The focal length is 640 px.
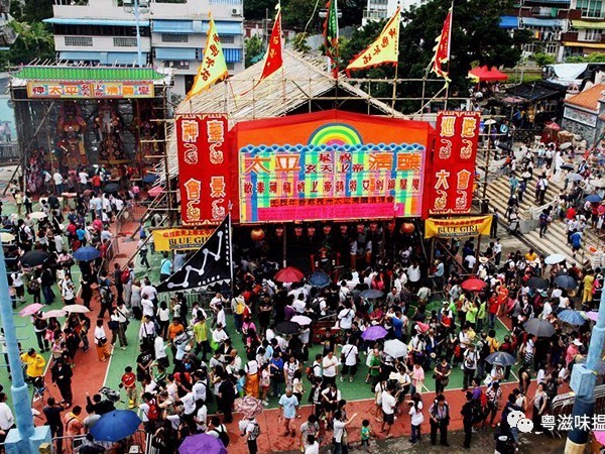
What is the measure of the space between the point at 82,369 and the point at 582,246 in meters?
18.5

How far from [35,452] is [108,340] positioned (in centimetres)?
894

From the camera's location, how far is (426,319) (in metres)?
20.3

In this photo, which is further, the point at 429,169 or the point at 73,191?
the point at 73,191

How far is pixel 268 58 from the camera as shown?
2028 centimetres

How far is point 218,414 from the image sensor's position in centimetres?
1574

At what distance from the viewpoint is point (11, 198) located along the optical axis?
3159 cm

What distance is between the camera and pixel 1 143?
37.2 m

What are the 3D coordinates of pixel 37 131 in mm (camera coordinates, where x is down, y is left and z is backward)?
(-4830, 13411, -32889)

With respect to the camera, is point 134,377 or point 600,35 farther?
point 600,35

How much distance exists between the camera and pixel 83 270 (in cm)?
2171

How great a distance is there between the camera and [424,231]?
22701 mm

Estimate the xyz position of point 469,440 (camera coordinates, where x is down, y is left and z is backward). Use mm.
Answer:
(4877, -3816, -14601)

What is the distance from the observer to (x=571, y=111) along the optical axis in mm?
39739

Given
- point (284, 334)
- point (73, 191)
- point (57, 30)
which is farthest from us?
point (57, 30)

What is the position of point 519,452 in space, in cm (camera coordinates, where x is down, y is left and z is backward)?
(516, -497, -1458)

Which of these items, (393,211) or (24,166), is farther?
(24,166)

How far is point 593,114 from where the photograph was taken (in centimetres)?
3720

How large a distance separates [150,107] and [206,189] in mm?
15485

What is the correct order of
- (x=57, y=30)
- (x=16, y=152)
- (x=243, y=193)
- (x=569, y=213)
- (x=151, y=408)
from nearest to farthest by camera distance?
(x=151, y=408), (x=243, y=193), (x=569, y=213), (x=16, y=152), (x=57, y=30)

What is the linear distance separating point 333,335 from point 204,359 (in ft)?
12.2

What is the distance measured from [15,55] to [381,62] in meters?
49.5

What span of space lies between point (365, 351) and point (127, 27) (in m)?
46.3
